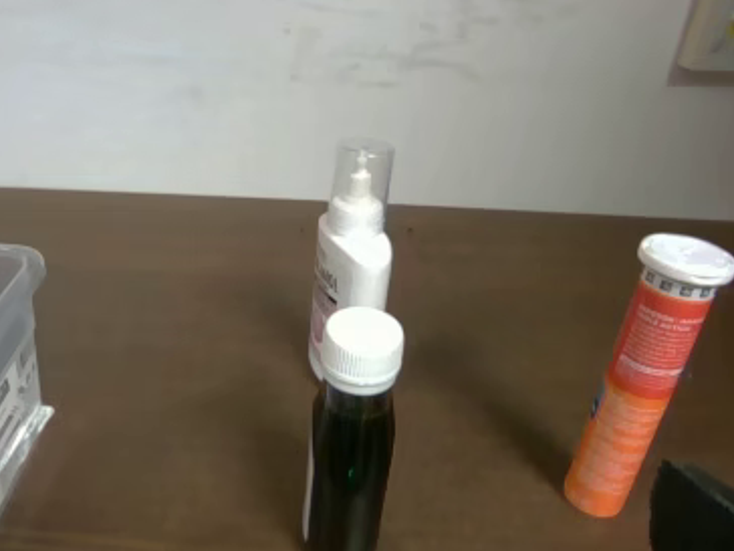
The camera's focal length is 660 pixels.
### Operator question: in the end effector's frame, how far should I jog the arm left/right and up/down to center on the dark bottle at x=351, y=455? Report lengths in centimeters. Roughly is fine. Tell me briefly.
It's 2 cm right and 9 cm down.

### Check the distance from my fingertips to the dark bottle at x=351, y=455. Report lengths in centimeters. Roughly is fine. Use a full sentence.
The gap between the jaw tips and the dark bottle at x=351, y=455 is about 16 cm.

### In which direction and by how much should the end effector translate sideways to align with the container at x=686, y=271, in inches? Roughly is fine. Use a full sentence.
Measured sideways from the fingers, the position of the container at x=686, y=271 is 6 in right.

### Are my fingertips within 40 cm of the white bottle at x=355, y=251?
yes

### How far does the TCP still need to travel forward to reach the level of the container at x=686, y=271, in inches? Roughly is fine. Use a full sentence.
The forward offset of the container at x=686, y=271 from the gripper's fingertips along the approach axis is 6 in.

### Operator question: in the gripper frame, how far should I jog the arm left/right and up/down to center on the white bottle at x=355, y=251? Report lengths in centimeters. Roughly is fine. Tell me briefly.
The gripper should go 3 cm right and 6 cm down.

